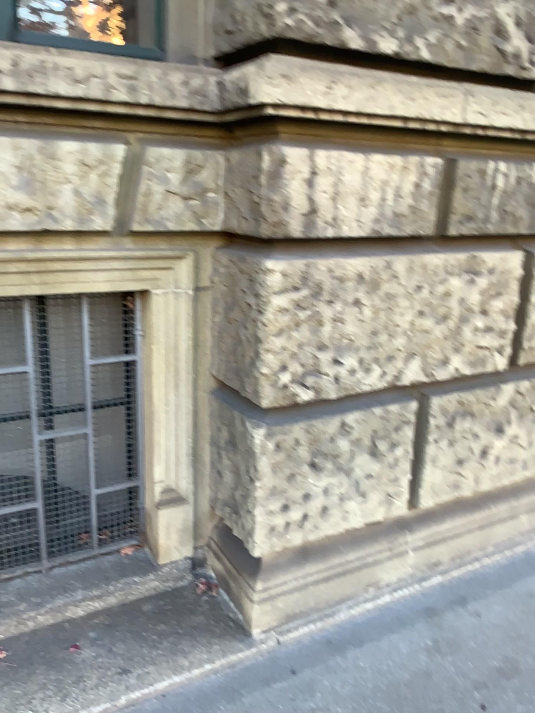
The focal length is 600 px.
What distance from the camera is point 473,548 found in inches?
97.7

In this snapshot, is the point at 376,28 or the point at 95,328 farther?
the point at 95,328

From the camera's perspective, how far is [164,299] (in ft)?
6.45

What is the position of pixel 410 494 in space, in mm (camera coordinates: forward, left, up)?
(2242, -529, -510)

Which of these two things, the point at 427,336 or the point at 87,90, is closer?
the point at 87,90

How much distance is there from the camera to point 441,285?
2024 millimetres

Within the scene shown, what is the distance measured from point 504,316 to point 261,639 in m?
1.42

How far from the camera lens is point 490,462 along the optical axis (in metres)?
2.42

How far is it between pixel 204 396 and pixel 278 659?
35.5 inches

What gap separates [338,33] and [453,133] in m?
0.50

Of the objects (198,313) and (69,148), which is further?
(198,313)

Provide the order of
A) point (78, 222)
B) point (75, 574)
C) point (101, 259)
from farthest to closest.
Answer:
point (75, 574), point (101, 259), point (78, 222)

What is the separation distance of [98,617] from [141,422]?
0.66 meters

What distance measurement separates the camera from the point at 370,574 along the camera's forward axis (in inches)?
87.8

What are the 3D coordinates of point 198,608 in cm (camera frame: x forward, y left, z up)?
(213, 24, -88)

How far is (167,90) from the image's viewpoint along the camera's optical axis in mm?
1688

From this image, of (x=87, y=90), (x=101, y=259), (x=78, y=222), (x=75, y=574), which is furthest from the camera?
(x=75, y=574)

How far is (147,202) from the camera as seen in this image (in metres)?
1.80

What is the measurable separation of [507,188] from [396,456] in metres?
1.02

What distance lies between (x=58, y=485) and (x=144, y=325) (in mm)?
648

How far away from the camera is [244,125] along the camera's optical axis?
1869 millimetres

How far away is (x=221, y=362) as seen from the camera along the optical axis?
6.78ft

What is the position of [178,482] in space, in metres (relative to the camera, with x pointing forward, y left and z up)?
(2.19, 0.32, -0.46)
